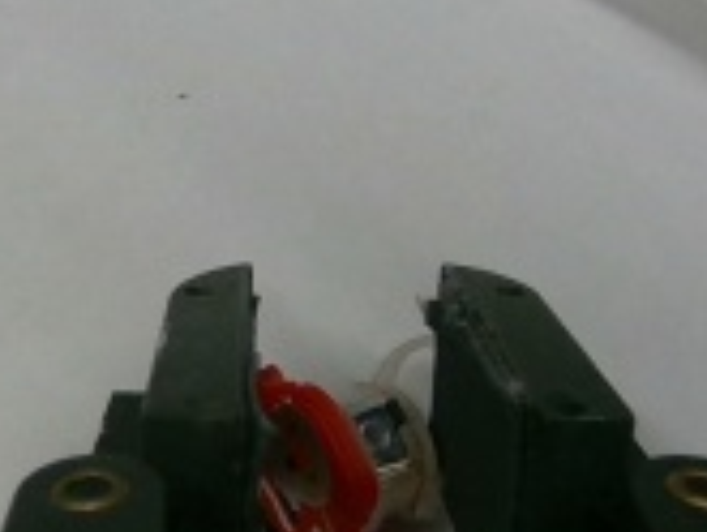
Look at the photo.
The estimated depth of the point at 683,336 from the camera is 12.3 centimetres.
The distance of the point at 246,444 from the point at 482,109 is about 8.5 centimetres.
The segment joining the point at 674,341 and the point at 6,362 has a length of 8.7 centimetres.
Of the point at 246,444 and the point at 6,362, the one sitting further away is the point at 6,362.
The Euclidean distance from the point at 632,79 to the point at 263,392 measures 8.8 centimetres.
